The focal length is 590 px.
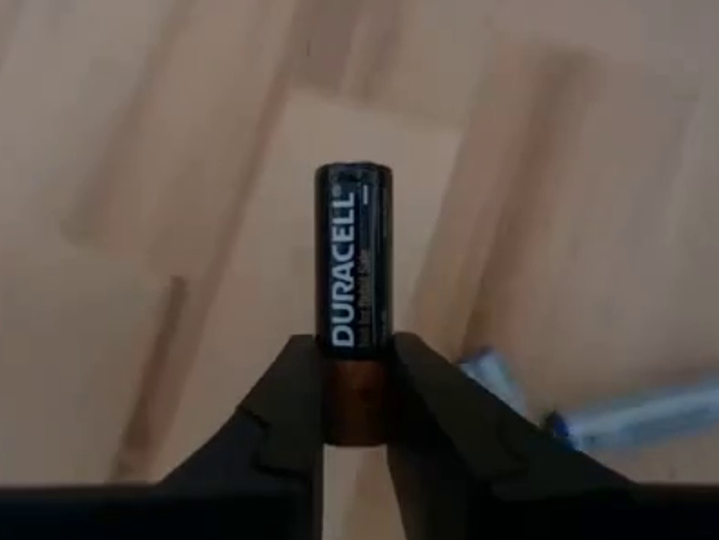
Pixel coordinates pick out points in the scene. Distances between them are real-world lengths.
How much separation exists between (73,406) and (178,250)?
0.04 meters

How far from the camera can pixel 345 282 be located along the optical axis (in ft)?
0.32

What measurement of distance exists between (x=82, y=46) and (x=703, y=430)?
0.534 feet

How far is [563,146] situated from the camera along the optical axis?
0.13m

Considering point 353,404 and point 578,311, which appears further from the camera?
point 578,311

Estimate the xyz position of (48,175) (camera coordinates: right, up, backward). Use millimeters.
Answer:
(-73, 22, -131)

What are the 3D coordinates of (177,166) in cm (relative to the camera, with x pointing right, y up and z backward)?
(-4.2, 2.4, -13.2)

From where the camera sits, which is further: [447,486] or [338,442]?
[338,442]

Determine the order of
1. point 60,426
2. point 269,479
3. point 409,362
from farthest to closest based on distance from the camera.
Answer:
point 60,426 → point 409,362 → point 269,479

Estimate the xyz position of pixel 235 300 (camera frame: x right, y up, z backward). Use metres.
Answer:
(-0.028, -0.007, -0.131)

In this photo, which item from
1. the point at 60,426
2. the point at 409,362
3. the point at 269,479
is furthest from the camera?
the point at 60,426

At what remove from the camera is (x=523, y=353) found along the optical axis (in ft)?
0.43

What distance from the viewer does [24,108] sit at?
0.433ft

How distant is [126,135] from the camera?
0.13 metres

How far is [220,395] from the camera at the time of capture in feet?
0.42

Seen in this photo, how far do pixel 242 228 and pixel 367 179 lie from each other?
0.04m

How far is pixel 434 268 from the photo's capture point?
0.13 metres

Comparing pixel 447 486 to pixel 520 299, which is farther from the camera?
pixel 520 299

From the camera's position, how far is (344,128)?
0.437 feet

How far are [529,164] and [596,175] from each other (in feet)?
0.05

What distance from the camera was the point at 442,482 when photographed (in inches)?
2.86

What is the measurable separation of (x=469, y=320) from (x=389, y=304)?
0.04m

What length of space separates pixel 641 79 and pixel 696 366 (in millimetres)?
63
